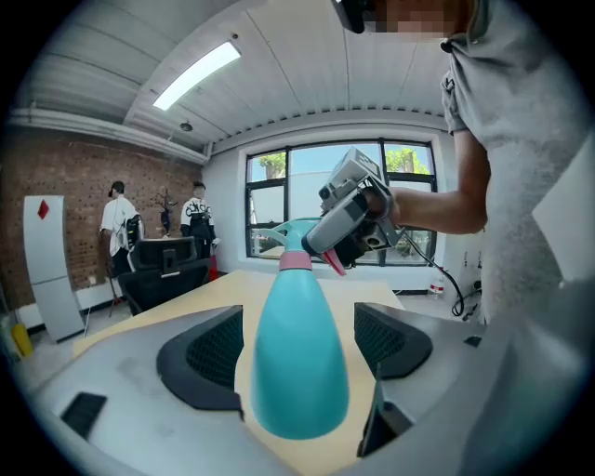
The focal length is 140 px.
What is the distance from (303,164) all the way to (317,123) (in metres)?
0.75

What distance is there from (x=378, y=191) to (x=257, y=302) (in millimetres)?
606

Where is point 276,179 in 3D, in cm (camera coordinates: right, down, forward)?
(-47.7, -108.1, 255.4)

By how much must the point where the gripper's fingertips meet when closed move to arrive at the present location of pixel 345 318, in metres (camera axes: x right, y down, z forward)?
(0.154, 0.251, 0.355)

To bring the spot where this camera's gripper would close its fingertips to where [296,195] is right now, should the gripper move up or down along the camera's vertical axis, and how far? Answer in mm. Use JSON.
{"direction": "up", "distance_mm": 805}

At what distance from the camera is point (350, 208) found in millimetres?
152

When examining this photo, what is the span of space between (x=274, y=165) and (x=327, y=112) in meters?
1.34

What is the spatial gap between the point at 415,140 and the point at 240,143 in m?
3.19

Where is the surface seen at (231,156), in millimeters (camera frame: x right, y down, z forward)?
(-1438, -1630, 2469)

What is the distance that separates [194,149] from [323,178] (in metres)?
2.91

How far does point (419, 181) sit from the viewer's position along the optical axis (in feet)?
6.10

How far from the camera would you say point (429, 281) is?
1876mm

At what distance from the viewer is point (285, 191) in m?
2.53

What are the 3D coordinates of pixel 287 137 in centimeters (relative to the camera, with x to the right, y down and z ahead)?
(-23.6, -169.6, 210.1)

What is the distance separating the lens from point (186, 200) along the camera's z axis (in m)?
2.40

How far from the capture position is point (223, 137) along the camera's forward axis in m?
2.26

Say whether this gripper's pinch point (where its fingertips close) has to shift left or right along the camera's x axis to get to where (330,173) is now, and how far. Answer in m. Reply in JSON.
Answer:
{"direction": "right", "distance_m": 0.497}

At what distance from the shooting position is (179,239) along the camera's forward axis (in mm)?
529

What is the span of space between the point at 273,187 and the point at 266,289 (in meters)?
2.31

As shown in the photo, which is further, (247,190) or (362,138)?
(247,190)

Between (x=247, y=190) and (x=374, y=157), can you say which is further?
(x=247, y=190)

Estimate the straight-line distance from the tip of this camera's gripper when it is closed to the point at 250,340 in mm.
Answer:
385

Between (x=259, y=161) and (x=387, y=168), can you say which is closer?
(x=387, y=168)

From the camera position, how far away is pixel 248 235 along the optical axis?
2831mm

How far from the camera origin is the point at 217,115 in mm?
1644
